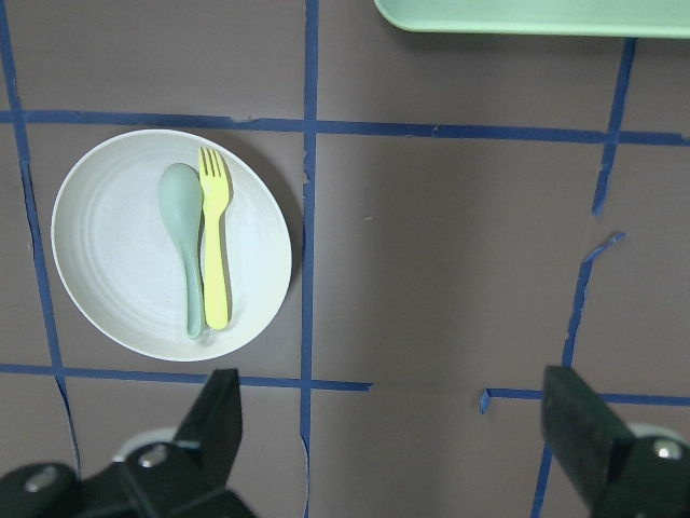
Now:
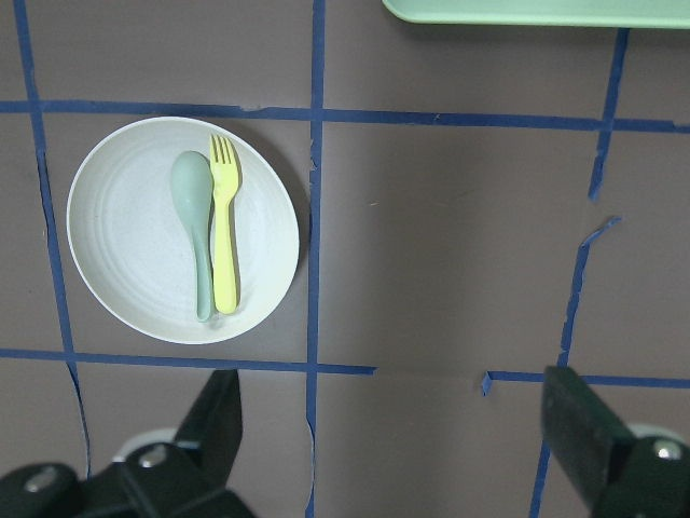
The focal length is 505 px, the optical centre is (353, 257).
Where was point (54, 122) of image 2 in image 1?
[38, 133]
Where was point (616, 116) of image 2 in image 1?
[621, 128]
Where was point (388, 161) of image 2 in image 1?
[384, 174]
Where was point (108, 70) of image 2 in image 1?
[93, 79]
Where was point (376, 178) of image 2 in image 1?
[372, 192]
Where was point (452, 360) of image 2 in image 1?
[450, 377]
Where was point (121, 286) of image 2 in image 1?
[109, 302]
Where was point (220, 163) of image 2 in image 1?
[210, 176]
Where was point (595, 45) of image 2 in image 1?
[601, 55]
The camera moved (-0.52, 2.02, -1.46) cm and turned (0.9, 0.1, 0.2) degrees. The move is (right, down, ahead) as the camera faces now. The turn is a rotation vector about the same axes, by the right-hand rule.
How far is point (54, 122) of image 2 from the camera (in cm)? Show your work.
Match in image 1: (38, 133)
Lens distortion: small
Without the rotation = (38, 133) rotated by (-0.9, -0.1, -0.2) degrees = (38, 142)
Shift in y = 142 - 122 = 20 px
Pixels from centre = 142 - 257 = -115 px
Depth = (focal length · move down - pixels from centre · move ahead) / shift = (505 · 2.02 - (-115) · (-1.46)) / 20 = (1020.1 - 167.9) / 20 = 852.2 / 20 = 42.6 cm
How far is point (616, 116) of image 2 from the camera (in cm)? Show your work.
Match in image 1: (621, 128)
Lens distortion: small
Without the rotation = (621, 128) rotated by (-0.9, -0.1, -0.2) degrees = (618, 136)
Shift in y = 136 - 116 = 20 px
Pixels from centre = 136 - 257 = -121 px
Depth = (focal length · move down - pixels from centre · move ahead) / shift = (505 · 2.02 - (-121) · (-1.46)) / 20 = (1020.1 - 176.66) / 20 = 843.44 / 20 = 42.2 cm
